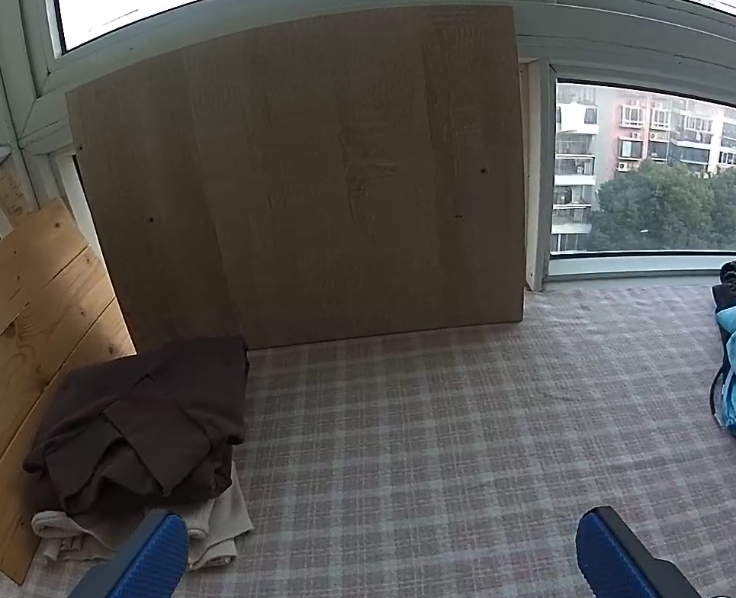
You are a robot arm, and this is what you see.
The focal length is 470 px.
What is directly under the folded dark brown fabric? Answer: Folded pale fabric
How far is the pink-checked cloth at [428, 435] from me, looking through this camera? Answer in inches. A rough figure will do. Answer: 18
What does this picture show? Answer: A checked cloth surface by some windows, with folded dark and pale fabric on the left, wooden boards behind, a partly visible blue and black item on the right, and two blue gripper fingers at the bottom.
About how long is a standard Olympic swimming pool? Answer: 50 metres
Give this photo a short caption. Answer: Folded fabric on a checked cloth by the window
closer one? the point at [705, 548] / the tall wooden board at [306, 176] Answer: point at [705, 548]
